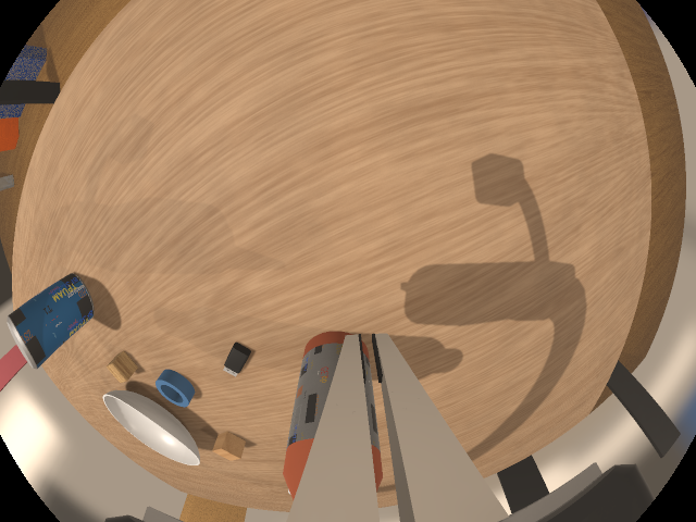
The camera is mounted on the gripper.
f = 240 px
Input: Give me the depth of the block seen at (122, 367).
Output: 0.187 m
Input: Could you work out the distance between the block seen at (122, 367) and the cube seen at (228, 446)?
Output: 0.176 m
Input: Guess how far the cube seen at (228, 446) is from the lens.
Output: 0.233 m
